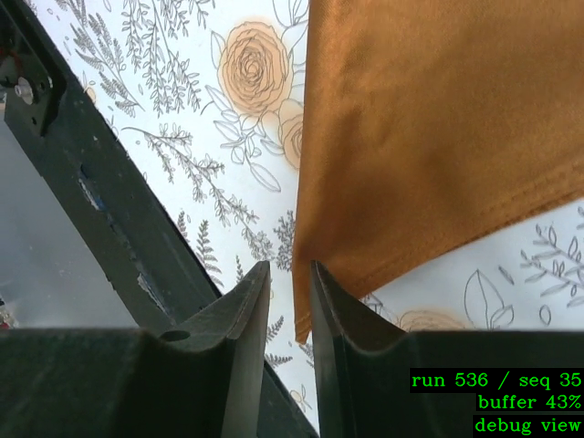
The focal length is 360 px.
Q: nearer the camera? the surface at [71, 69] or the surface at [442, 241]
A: the surface at [442, 241]
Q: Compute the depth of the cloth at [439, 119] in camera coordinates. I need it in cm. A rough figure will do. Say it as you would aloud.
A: twelve centimetres
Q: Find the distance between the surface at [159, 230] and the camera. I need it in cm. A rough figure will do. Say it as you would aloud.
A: twenty-five centimetres
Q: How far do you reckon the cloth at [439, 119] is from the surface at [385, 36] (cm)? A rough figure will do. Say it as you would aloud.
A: three centimetres
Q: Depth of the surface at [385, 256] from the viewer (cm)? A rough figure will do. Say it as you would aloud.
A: fifteen centimetres
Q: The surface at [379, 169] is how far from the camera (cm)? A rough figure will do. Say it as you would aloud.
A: fourteen centimetres
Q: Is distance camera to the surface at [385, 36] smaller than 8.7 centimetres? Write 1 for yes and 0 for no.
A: 0
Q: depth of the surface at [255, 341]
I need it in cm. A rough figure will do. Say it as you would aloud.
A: ten centimetres
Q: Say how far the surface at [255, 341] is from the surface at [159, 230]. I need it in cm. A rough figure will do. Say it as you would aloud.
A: seventeen centimetres
